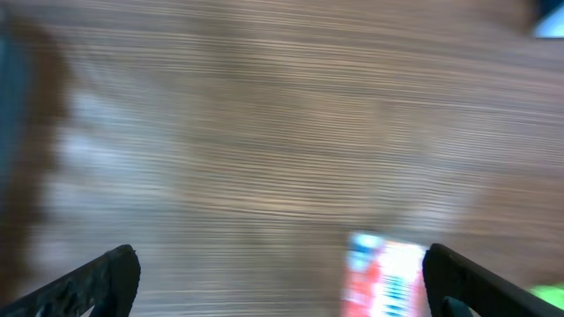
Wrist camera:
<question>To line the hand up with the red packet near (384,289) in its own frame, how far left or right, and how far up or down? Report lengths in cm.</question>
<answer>right by 6.0 centimeters; down by 7.0 centimeters</answer>
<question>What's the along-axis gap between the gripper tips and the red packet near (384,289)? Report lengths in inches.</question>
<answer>1.8 inches</answer>
